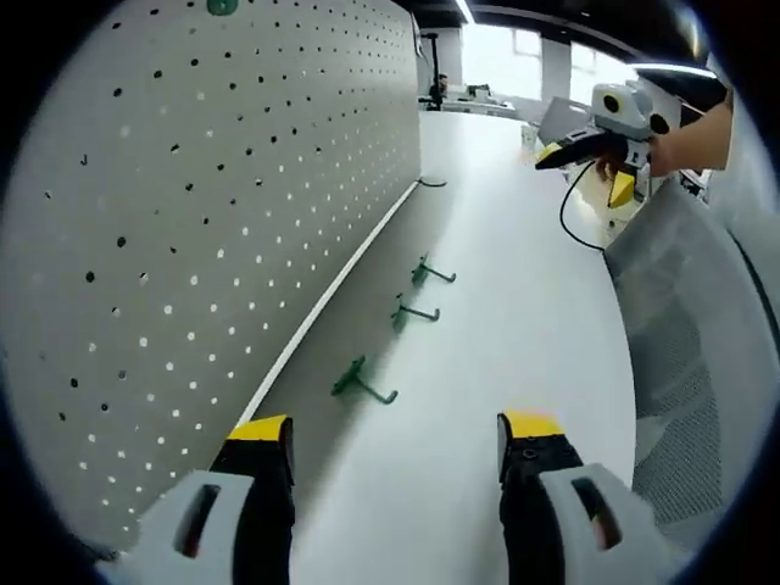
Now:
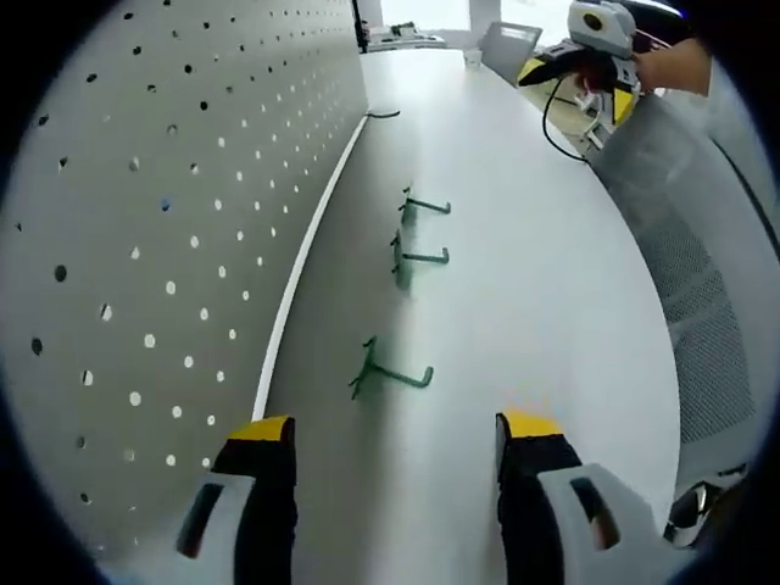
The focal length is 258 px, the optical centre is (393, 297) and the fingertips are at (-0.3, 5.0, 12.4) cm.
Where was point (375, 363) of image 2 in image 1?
[357, 376]
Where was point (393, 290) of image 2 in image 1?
[387, 330]
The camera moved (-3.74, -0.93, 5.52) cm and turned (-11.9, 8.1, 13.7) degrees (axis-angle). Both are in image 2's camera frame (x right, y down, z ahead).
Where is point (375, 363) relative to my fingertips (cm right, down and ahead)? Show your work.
Match in image 1: (357, 376)
Lens distortion: small
Corrected for the turn = (357, 376) rotated by (11.9, -8.1, -13.7) degrees = (335, 332)
Parallax in x = 335 - 375 = -40 px
Pixels from centre = 335 - 393 = -58 px
Depth = (focal length · move right - pixels from centre · move ahead) / parallax = (258 · (-3.74) - (-58) · 5.52) / (-40) = (-964.92 - (-320.16)) / (-40) = -644.76 / (-40) = 16.1 cm
Right of the camera = (x - centre x) · depth / focal length = (375 - 393) · 16.1 / 258 = -1.1 cm
Down from the camera = (y - centre y) · depth / focal length = (363 - 297) · 16.1 / 258 = 4.1 cm
Offset = (right, down, depth) - fingertips = (-1.1, 4.1, 16.1) - (-0.3, 5.0, 12.4) = (-0.8, -0.9, 3.7) cm
Would closing now pinch that exact spot? no
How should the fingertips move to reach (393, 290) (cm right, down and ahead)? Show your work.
Match in image 1: (387, 330)
Lens distortion: small
Corrected for the turn = (387, 330) rotated by (11.9, -8.1, -13.7) degrees = (352, 282)
Parallax in x = 352 - 393 = -41 px
Pixels from centre = 352 - 393 = -41 px
Depth = (focal length · move right - pixels from centre · move ahead) / parallax = (258 · (-3.74) - (-41) · 5.52) / (-41) = (-964.92 - (-226.32)) / (-41) = -738.6 / (-41) = 18.0 cm
Right of the camera = (x - centre x) · depth / focal length = (393 - 393) · 18.0 / 258 = 0.0 cm
Down from the camera = (y - centre y) · depth / focal length = (290 - 297) · 18.0 / 258 = -0.5 cm
Offset = (right, down, depth) - fingertips = (0.0, -0.5, 18.0) - (-0.3, 5.0, 12.4) = (0.3, -5.5, 5.6) cm
Would closing now pinch that exact spot? no
